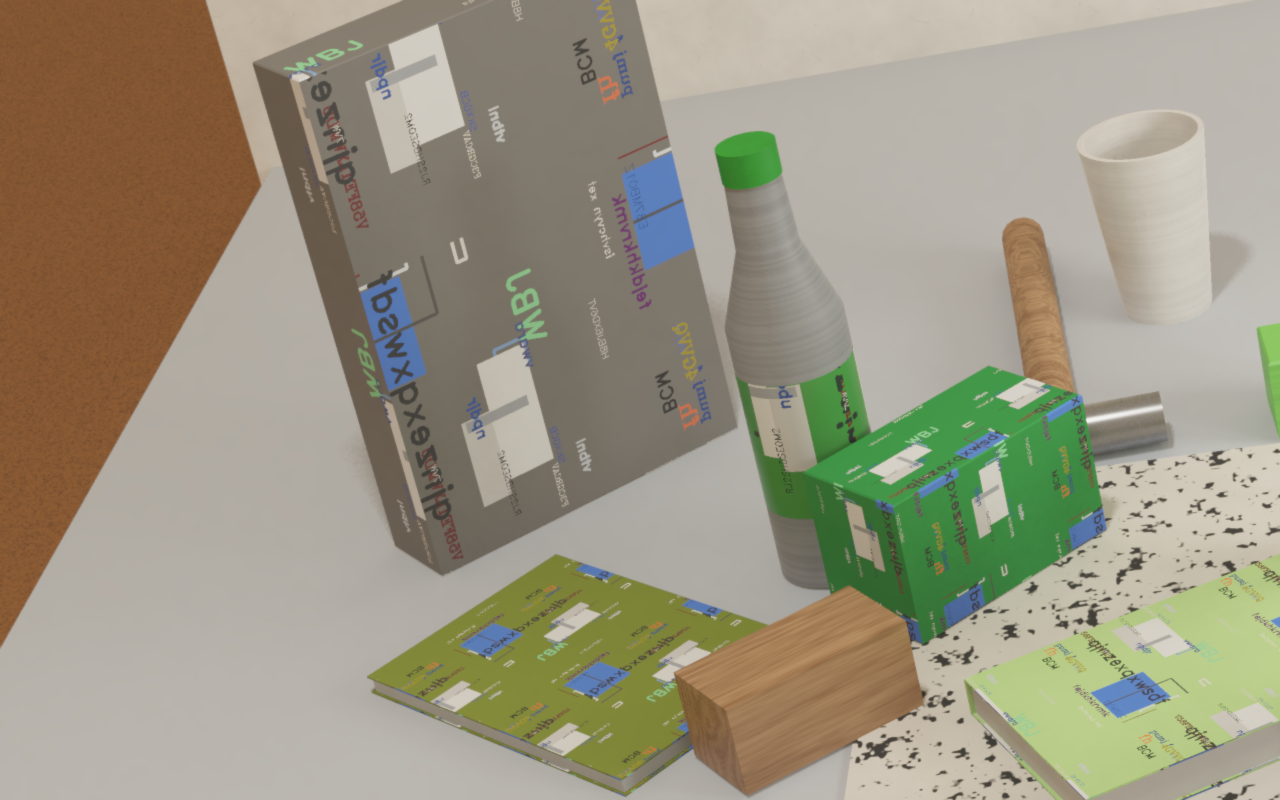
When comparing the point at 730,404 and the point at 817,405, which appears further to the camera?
the point at 730,404

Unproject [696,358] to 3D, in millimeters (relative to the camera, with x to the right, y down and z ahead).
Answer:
(31, -23, 1738)

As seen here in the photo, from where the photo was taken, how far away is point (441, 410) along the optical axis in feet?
5.441

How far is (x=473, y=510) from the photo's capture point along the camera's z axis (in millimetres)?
1686

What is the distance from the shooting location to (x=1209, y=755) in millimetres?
1345

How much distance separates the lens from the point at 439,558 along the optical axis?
1682 millimetres

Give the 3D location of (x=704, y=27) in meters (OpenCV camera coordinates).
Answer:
(0.046, -0.265, 2.236)

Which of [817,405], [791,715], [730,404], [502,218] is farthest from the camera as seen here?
[730,404]

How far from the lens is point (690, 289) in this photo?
1723mm

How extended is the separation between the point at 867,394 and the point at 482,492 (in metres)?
0.234

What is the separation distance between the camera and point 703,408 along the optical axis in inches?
68.87

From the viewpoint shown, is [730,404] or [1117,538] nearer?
[1117,538]

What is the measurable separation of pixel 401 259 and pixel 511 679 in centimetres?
23.0

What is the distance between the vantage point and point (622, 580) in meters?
1.617

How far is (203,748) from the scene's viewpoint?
1.580m

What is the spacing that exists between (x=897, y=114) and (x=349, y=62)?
2.127 ft

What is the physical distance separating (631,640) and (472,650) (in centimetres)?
8.5
